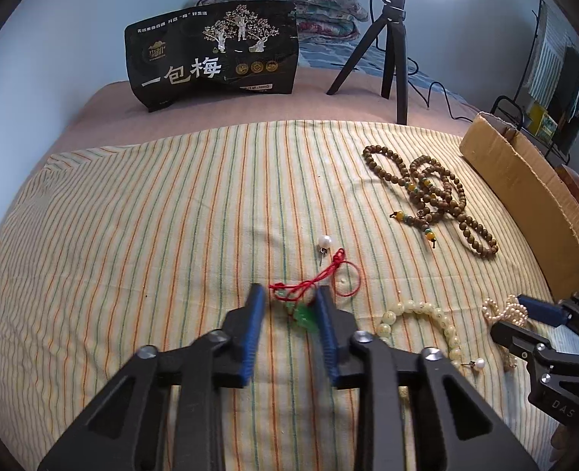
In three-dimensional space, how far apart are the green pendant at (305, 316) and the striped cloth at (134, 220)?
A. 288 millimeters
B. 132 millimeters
B. 132 millimeters
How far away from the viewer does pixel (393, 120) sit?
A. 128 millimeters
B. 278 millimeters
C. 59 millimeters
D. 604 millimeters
B. 278 millimeters
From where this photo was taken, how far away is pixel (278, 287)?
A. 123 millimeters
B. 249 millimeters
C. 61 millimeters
A. 123 millimeters
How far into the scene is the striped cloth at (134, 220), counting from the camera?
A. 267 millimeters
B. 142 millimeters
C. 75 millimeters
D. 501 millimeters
B. 142 millimeters
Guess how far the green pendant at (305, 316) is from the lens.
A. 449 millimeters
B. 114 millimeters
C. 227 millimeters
B. 114 millimeters
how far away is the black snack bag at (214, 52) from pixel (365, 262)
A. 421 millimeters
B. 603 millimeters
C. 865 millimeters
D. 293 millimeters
D. 293 millimeters
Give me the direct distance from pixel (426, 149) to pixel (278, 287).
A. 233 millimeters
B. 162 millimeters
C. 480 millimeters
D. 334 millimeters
A. 233 millimeters
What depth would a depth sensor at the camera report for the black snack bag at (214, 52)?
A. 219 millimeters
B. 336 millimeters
A. 219 millimeters
